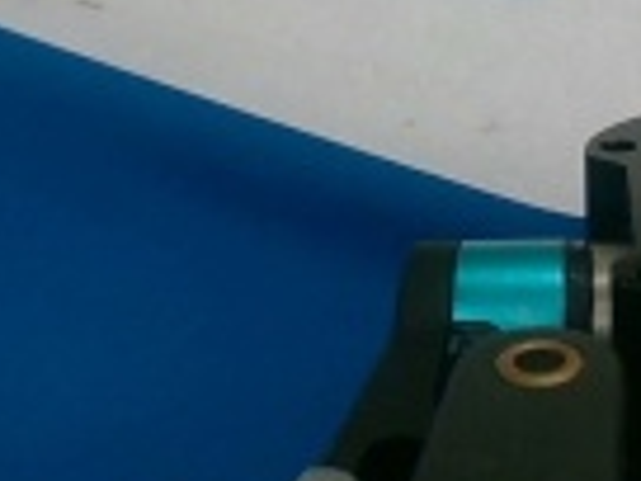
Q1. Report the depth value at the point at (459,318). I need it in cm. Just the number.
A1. 8.9

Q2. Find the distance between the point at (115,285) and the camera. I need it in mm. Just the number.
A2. 151

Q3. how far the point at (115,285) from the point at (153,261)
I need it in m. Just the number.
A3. 0.006

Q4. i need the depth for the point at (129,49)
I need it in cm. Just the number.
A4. 18.2

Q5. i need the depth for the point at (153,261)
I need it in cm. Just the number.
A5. 15.2

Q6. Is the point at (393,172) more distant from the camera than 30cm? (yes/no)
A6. No

